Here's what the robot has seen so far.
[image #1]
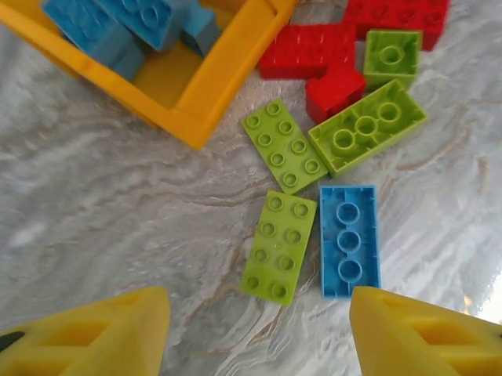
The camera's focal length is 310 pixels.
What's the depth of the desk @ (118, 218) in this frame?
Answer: 22.5 centimeters
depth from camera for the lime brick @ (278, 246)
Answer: 18.3 centimeters
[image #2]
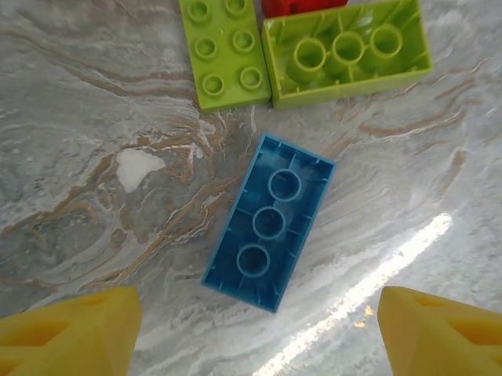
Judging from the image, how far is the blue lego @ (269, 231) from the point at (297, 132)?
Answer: 5.0 centimeters
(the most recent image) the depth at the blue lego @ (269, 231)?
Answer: 12.3 centimeters
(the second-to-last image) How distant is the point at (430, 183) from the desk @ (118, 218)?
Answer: 21.6 centimeters
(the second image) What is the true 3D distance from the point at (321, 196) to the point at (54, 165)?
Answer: 11.9 centimeters
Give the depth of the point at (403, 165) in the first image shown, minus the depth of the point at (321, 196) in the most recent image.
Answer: 7.9 centimeters
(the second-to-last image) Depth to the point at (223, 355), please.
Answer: 19.3 centimeters
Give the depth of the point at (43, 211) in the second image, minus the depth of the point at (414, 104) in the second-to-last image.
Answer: -4.5 centimeters
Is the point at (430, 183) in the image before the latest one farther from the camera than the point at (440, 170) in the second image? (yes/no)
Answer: yes
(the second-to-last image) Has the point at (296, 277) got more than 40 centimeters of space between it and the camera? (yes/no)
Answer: no
